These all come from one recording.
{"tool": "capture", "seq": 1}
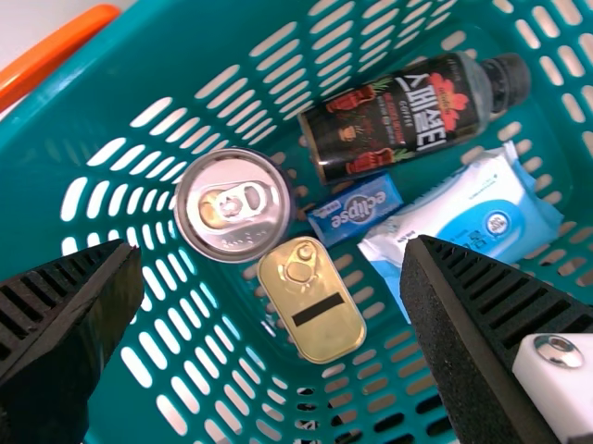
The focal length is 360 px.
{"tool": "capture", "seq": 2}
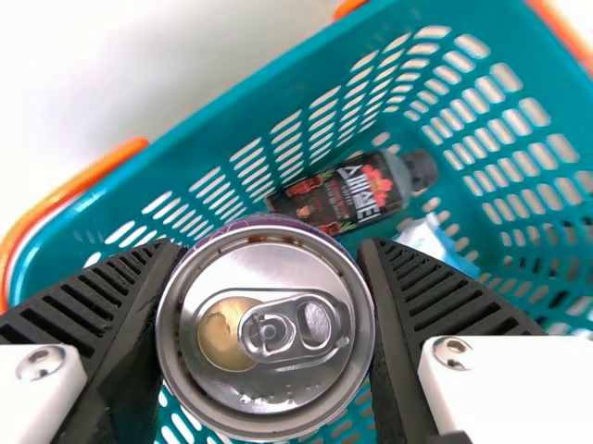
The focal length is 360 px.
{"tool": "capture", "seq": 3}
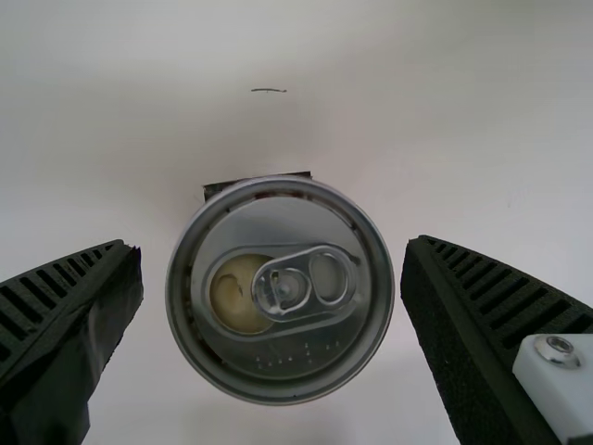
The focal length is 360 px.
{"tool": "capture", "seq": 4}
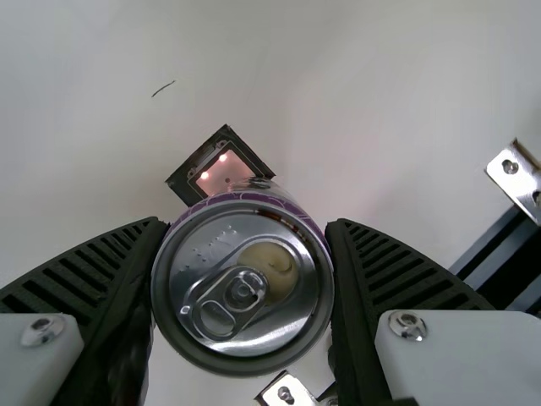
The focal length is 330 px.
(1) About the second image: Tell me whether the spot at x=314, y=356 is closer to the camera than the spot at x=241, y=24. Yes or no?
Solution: Yes.
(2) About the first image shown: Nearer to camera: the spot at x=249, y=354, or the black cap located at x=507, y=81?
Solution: Looks like the black cap located at x=507, y=81.
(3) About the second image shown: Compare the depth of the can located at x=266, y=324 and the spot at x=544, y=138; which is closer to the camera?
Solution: That's the can located at x=266, y=324.
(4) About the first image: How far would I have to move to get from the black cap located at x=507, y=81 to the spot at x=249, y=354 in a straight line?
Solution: About 28.7 cm, straight-line.
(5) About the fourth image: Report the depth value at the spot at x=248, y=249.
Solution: Looks like 10.3 cm.
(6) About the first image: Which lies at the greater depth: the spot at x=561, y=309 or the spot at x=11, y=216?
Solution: The spot at x=11, y=216, by depth.
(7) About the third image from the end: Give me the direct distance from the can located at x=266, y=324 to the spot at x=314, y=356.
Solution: Estimated: 1.5 cm.
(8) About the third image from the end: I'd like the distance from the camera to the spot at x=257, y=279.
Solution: Roughly 9.6 cm.
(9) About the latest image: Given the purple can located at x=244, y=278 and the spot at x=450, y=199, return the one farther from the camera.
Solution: It's the spot at x=450, y=199.
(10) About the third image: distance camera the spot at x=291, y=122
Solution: The spot at x=291, y=122 sits about 23.8 cm away.
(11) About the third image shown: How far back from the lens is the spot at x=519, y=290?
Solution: Its depth is about 8.4 cm.
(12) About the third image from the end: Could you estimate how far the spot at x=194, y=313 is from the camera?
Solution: 9.5 cm, roughly.
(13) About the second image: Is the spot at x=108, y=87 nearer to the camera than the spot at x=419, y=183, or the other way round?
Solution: The spot at x=108, y=87, by the look of it.
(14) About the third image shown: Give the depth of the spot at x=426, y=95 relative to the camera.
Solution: 24.7 cm.
